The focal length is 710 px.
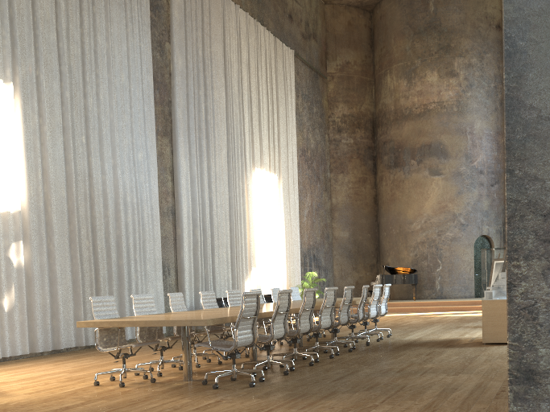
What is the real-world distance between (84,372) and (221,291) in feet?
28.9

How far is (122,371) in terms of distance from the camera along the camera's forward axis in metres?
8.00

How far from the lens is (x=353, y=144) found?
2810 centimetres

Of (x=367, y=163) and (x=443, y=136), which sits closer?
(x=443, y=136)

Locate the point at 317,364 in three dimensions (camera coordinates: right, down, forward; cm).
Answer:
(56, 209, 919)

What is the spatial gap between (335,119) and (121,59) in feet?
45.9

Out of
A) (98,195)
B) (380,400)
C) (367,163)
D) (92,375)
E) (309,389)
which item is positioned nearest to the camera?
(380,400)

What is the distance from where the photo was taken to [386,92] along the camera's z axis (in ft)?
90.6

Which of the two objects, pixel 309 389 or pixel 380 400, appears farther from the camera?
pixel 309 389

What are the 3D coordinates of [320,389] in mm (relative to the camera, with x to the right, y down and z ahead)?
(453, 1852, 6991)

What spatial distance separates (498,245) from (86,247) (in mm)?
17205

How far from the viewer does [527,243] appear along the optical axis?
4564 mm

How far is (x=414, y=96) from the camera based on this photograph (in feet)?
87.2

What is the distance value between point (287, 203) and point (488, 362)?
14522 millimetres

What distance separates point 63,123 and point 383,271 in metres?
16.8

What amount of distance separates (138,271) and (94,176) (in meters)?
2.21

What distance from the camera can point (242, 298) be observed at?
293 inches

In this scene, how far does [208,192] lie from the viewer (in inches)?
711

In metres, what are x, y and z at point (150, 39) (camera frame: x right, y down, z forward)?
(-2.66, -3.48, 16.23)

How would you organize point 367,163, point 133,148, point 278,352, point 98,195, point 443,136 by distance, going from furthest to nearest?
1. point 367,163
2. point 443,136
3. point 133,148
4. point 98,195
5. point 278,352

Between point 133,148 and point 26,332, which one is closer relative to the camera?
point 26,332

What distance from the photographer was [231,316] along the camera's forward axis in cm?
761

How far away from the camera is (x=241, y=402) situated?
640 cm
